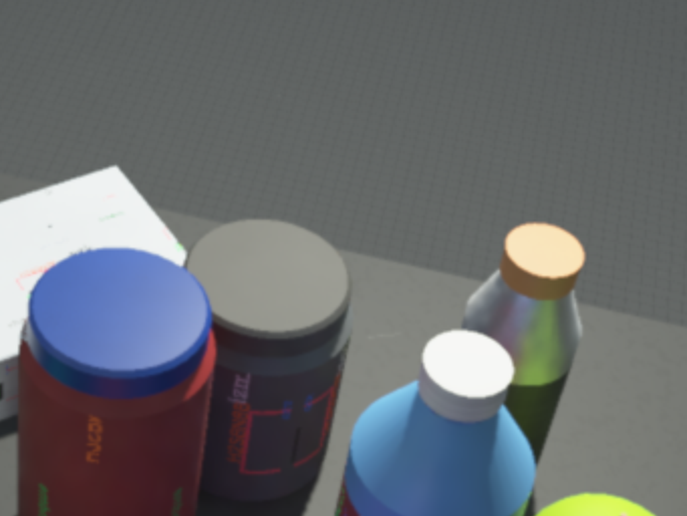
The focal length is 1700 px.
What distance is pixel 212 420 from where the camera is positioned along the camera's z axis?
0.694m

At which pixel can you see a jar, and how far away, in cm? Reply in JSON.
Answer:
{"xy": [111, 420], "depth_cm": 60.1}

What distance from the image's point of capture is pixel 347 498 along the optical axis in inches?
24.45

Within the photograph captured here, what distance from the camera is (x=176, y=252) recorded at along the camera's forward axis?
0.779 m

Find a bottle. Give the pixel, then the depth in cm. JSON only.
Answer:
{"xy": [438, 502], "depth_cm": 59.3}

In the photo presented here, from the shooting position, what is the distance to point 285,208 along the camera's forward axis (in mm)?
1898

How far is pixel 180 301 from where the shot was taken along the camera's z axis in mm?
620

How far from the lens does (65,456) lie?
2.033 ft

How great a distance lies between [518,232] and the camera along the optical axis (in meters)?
0.684
